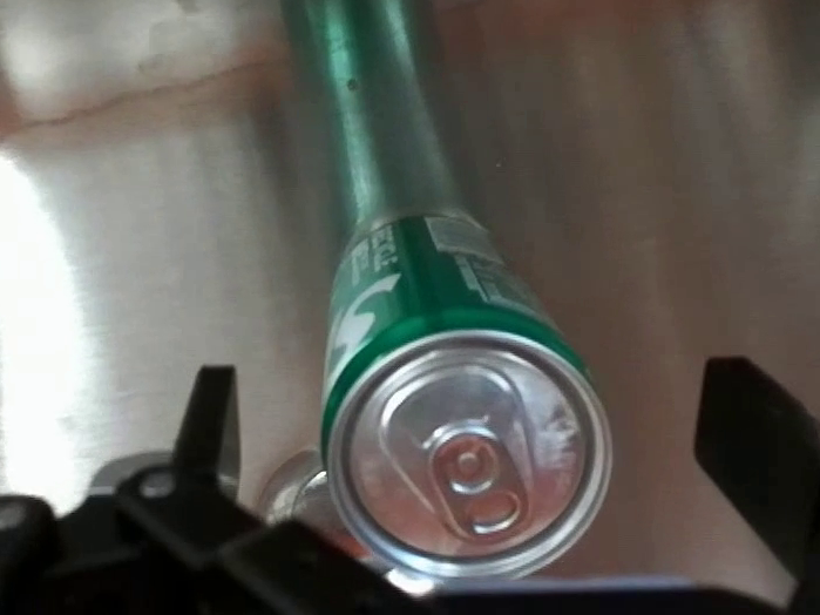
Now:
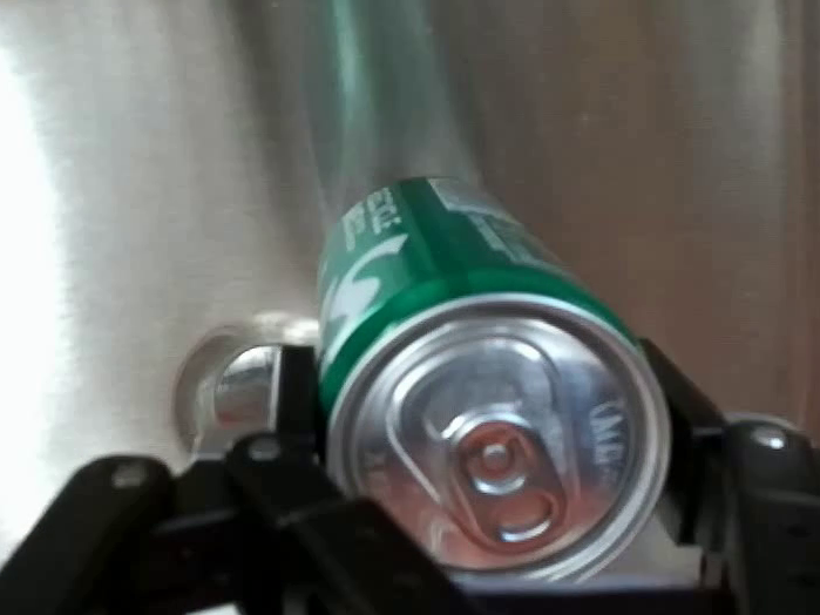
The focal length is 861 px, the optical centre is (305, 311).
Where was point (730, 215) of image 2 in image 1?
[787, 329]
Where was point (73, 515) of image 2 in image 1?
on the gripper
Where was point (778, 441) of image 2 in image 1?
on the gripper
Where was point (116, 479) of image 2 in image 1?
on the gripper
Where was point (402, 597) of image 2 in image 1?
on the gripper
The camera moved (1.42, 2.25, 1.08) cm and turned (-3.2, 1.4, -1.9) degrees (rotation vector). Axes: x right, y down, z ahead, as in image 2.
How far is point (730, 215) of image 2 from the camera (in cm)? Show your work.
Match in image 1: (787, 329)
Lens distortion: small
With the camera's turn undone = (787, 329) rotated by (3.2, -1.4, 1.9) degrees = (760, 296)
Disparity in y = 296 - 215 = 81 px
Pixels from centre = 296 - 311 = -15 px
Depth = (focal length * move down - pixels from centre * move ahead) / disparity = (861 * 2.25 - (-15) * 1.08) / 81 = (1937.25 - (-16.2)) / 81 = 1953.45 / 81 = 24.1 cm
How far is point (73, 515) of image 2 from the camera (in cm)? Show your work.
Match in image 1: it moves with the camera, so can't triangulate
Depth by eye ≈ 10.8 cm
